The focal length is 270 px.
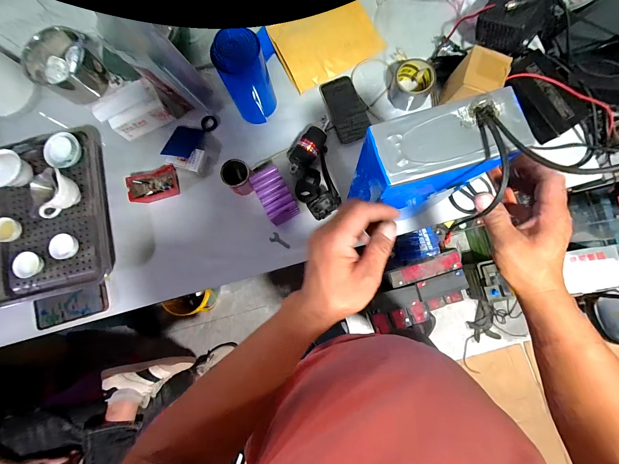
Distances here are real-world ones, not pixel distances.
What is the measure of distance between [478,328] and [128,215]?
1.44 meters

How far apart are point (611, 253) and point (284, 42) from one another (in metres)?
1.18

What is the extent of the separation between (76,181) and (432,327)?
4.509 feet

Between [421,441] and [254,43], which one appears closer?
[421,441]

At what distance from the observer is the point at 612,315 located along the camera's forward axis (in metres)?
0.99

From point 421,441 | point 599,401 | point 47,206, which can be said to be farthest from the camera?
point 47,206

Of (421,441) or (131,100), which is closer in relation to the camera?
(421,441)

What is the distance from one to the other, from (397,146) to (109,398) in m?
1.04

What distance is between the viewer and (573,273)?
88.8cm

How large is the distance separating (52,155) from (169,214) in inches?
10.99

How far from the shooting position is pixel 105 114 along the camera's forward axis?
60.8cm

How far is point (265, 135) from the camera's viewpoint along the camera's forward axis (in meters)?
0.73

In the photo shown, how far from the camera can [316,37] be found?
0.68 metres

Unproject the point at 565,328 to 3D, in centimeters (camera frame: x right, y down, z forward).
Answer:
(26.4, 10.0, 28.3)

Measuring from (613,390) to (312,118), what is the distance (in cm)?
65.2

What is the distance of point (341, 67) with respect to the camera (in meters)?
0.69

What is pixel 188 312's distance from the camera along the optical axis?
1269 mm

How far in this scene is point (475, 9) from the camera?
0.65m

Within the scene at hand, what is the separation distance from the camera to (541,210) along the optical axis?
0.988 feet

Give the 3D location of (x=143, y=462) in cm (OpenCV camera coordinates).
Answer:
(-14.8, 20.7, 24.6)

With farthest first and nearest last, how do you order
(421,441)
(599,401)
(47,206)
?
(47,206) > (599,401) > (421,441)

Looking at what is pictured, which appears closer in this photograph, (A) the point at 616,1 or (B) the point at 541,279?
(B) the point at 541,279

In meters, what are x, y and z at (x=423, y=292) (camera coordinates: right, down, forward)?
(0.412, 0.219, 0.997)
